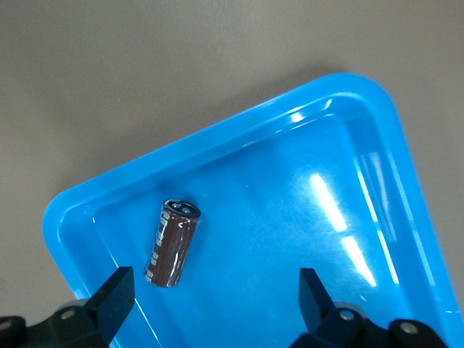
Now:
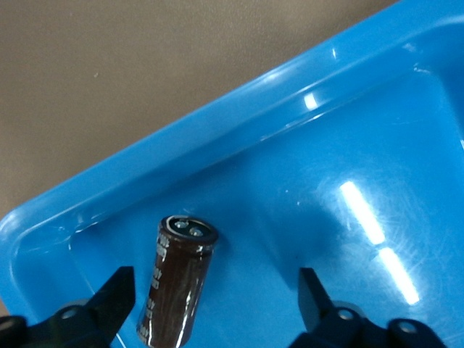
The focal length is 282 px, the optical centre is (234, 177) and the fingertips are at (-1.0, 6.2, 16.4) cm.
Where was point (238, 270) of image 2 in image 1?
[213, 237]
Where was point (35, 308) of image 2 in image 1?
[73, 258]
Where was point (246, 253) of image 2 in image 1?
[218, 225]
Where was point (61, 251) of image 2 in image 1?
[88, 222]
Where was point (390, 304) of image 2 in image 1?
[310, 261]
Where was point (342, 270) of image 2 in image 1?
[281, 239]
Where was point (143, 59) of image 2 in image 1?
[153, 92]
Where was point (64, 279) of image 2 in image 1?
[91, 241]
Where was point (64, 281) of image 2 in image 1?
[90, 242]
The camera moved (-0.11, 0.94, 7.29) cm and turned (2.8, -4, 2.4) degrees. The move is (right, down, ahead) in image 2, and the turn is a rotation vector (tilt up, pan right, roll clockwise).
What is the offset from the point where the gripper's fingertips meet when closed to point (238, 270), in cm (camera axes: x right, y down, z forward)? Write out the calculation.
Same point in image 1: (213, 237)
Lens distortion: small
Without the rotation = (213, 237) rotated by (-2.8, 4, -2.4) degrees = (235, 252)
Shift in y = 252 - 270 = -18 px
Pixels from centre = 252 - 177 = 75 px
Depth = (focal length * move down - pixels from centre * move ahead) / shift = (282 * 0.94 - 75 * 7.29) / (-18) = (265.08 - 546.75) / (-18) = -281.67 / (-18) = 15.6 cm
Right of the camera = (x - centre x) * depth / focal length = (238 - 234) * 15.6 / 282 = 0.2 cm
Down from the camera = (y - centre y) * depth / focal length = (270 - 177) * 15.6 / 282 = 5.1 cm
From the fingertips = (right, down, depth) - fingertips = (0.2, 5.1, 15.6) - (-1.0, 6.2, 16.4) = (1.2, -1.1, -0.8) cm
Would closing now pinch that exact spot? maybe
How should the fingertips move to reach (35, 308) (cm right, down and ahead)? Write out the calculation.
Same point in image 1: (73, 258)
Lens distortion: small
Without the rotation = (73, 258) rotated by (-2.8, 4, -2.4) degrees = (100, 276)
Shift in x = 100 - 35 = 65 px
Pixels from centre = 100 - 234 = -134 px
Depth = (focal length * move right - pixels from centre * move ahead) / shift = (282 * (-0.11) - (-134) * 7.29) / 65 = (-31.02 - (-976.86)) / 65 = 945.84 / 65 = 14.6 cm
Right of the camera ~ -10.4 cm
Down from the camera ~ 6.9 cm
From the fingertips = (right, down, depth) - fingertips = (-10.4, 6.9, 14.6) - (-1.0, 6.2, 16.4) = (-9.4, 0.7, -1.8) cm
Would closing now pinch that exact spot? no
